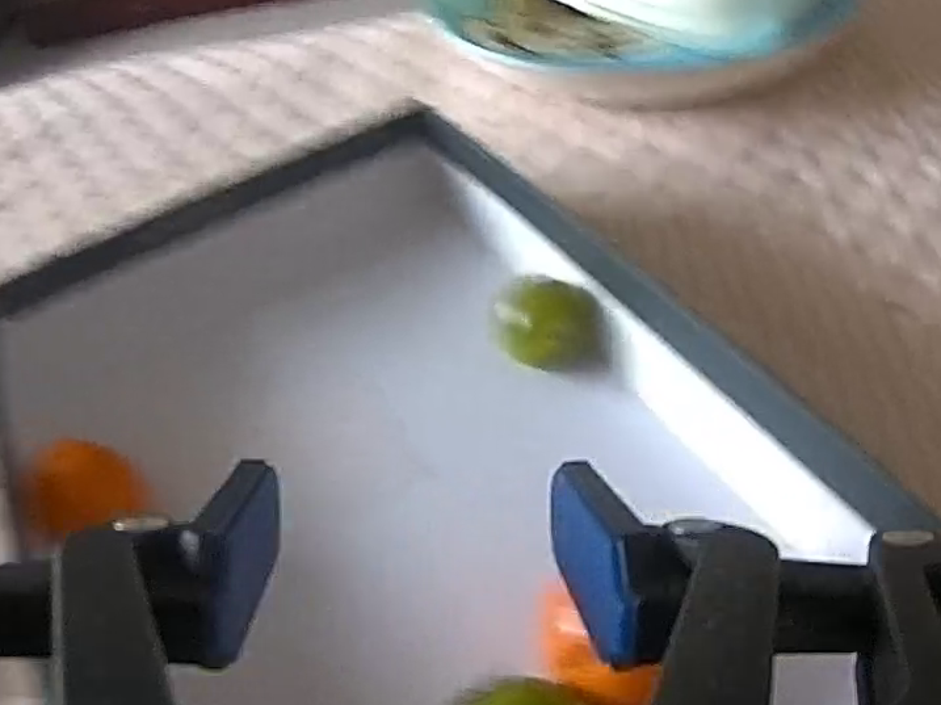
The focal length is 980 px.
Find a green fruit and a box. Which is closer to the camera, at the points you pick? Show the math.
Green fruit: pixel (545, 322), depth ~ 27.2 cm
Box: pixel (729, 359), depth ~ 22.2 cm
Comparison: 22.2 < 27.2
Answer: box
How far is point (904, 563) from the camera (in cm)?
8.0
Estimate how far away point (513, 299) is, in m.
0.28
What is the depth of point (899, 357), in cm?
26.2
